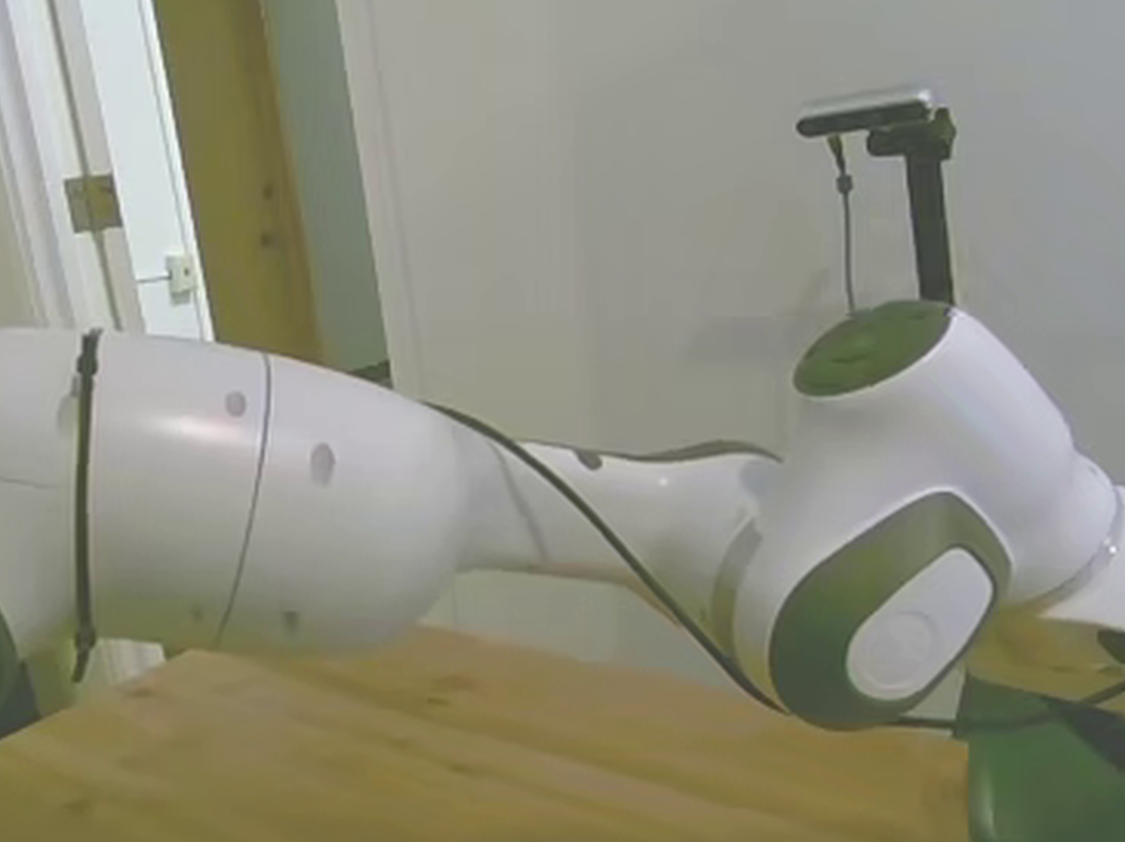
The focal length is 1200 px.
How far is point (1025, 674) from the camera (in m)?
0.616
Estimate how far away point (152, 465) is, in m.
0.381
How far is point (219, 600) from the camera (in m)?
0.396
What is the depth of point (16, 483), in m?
0.373
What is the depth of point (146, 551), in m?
0.383
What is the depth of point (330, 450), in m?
0.399
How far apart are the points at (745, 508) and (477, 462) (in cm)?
12.1
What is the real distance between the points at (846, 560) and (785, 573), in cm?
2.4
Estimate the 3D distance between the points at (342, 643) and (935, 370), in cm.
25.0
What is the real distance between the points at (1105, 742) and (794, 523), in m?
0.285
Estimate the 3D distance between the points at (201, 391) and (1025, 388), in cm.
32.2
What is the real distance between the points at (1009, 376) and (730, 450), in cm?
14.7
